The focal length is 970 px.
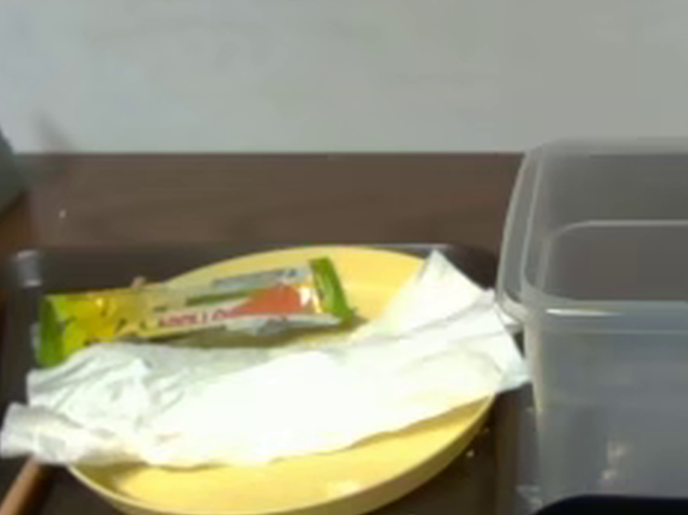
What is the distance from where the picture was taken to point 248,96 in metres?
0.65

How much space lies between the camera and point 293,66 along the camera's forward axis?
2.072 ft

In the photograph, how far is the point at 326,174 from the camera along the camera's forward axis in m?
0.63

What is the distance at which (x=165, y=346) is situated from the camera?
0.41 metres

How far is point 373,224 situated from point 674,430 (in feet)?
0.99

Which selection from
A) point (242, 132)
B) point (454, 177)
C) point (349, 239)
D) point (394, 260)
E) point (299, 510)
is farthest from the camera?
point (242, 132)

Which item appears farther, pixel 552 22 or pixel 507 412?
pixel 552 22

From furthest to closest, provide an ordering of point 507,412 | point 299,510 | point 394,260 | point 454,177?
1. point 454,177
2. point 394,260
3. point 507,412
4. point 299,510

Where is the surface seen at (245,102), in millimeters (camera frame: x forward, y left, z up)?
(653, 61, 101)

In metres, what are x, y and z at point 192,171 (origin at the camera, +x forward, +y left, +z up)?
(0.655, 0.096, 0.056)

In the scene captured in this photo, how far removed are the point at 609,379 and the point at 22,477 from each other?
0.753ft

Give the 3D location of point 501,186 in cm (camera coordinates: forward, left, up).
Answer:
(57.7, -9.6, 4.3)

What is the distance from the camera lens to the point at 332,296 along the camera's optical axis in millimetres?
454

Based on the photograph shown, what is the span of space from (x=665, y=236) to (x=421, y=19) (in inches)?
11.48

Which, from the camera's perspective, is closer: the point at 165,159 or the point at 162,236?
the point at 162,236

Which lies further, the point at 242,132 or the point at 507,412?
the point at 242,132

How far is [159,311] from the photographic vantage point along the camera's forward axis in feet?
1.45

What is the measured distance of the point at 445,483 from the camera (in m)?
0.35

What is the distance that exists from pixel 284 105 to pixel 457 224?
16.7 cm

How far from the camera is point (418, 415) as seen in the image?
375 millimetres

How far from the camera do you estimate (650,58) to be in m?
0.57

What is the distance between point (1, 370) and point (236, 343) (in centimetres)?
11.2

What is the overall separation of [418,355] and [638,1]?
0.29 m
